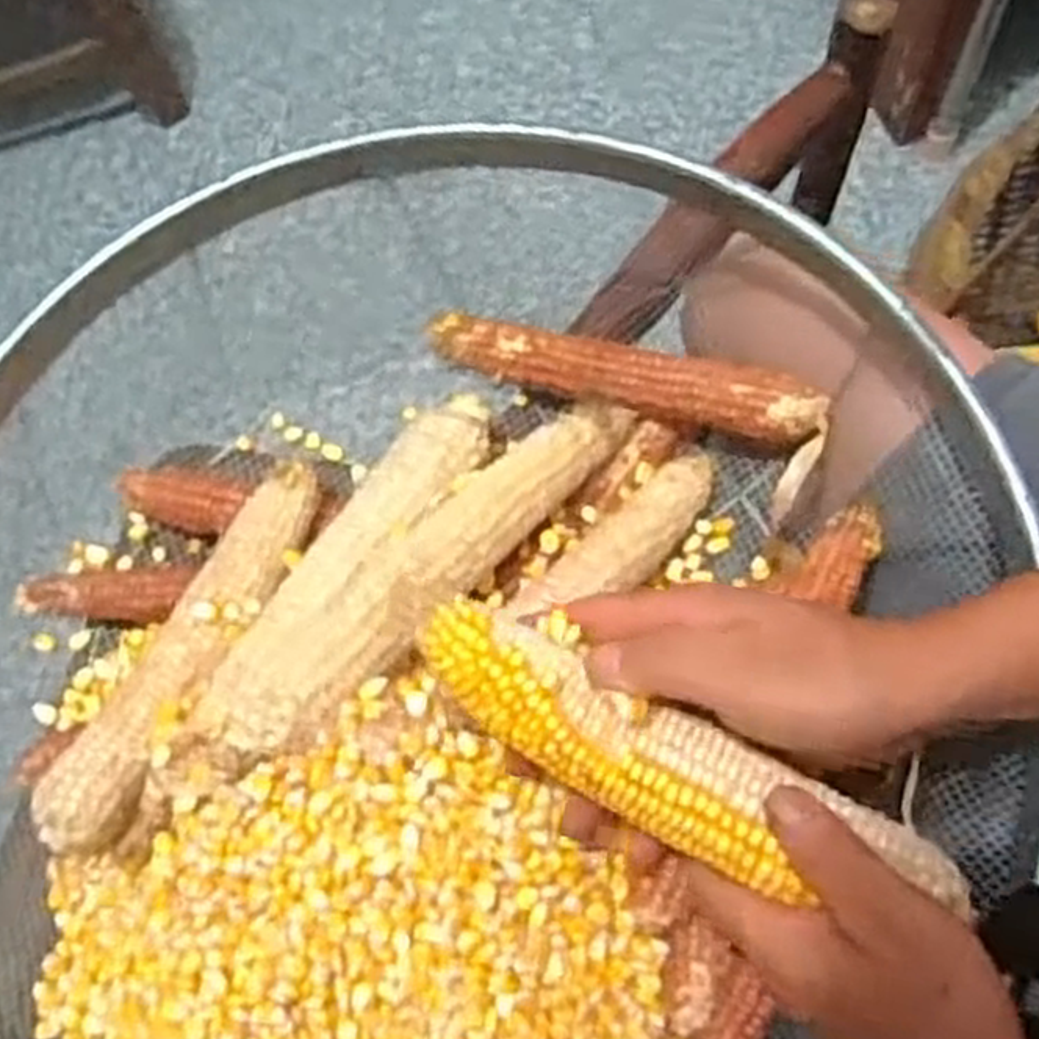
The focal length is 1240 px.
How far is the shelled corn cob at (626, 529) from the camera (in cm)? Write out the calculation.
Edges: (518, 618), (707, 454)
True span ≈ 11.9 cm
Span in pixels = √((707 − 518)² + (618 − 454)²) = 250 px
Depth = focal length × true span ÷ span in pixels = 1240 × 11.9 ÷ 250 = 59.0 cm
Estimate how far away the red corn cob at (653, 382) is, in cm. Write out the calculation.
Edges: (430, 341), (826, 420)
True span ≈ 19.8 cm
Span in pixels = √((826 − 430)² + (420 − 341)²) = 404 px
Depth = focal length × true span ÷ span in pixels = 1240 × 19.8 ÷ 404 = 60.8 cm
